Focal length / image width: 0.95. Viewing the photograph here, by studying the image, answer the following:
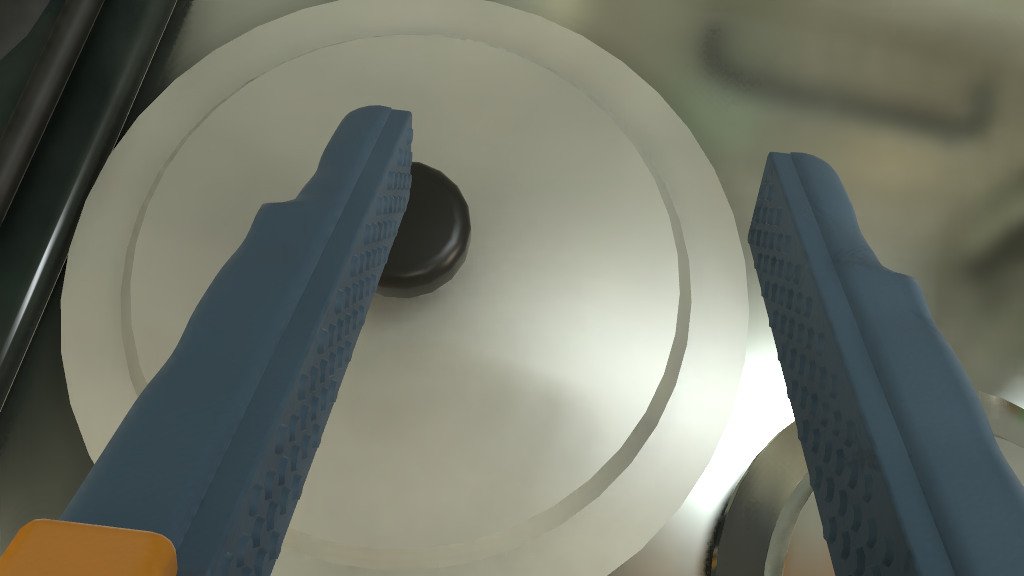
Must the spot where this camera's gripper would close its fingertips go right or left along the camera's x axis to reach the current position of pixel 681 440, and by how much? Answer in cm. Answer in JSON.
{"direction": "right", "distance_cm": 3.1}

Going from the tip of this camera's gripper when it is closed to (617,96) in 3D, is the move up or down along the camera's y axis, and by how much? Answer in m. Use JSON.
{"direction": "up", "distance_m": 0.036}

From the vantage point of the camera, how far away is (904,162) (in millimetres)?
289

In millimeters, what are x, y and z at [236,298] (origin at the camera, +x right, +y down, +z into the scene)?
(-31, 1, 110)

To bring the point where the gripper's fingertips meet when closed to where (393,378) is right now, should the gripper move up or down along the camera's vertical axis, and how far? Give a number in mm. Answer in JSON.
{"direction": "down", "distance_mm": 41}

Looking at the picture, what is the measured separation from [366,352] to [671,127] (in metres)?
0.109

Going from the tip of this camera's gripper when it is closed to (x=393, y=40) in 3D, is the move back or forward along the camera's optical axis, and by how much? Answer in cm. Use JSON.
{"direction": "forward", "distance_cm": 10.7}

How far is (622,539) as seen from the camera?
240mm

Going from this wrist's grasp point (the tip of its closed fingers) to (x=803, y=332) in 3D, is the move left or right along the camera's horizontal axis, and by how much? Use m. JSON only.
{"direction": "right", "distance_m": 0.026}

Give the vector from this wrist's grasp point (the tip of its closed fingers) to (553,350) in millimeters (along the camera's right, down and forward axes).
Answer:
(-2, 35, 76)

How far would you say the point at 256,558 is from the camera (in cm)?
9.3

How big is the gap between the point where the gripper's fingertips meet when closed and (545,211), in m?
0.088

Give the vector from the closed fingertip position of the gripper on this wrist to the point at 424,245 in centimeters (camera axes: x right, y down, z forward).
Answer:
(-3.2, 1.0, 5.2)

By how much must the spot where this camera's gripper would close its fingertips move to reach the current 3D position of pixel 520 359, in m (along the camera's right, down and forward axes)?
(-0.010, 0.037, 0.074)

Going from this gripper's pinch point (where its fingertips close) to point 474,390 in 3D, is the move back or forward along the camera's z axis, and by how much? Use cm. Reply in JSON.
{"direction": "forward", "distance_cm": 7.1}

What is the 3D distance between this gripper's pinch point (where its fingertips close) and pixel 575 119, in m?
0.104

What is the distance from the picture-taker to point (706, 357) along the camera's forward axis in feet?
0.836

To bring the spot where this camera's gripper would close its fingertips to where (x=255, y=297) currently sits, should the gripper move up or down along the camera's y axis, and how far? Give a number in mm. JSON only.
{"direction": "down", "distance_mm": 20}

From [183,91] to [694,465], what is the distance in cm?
17.4

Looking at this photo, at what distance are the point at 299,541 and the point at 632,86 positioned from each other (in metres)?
0.154
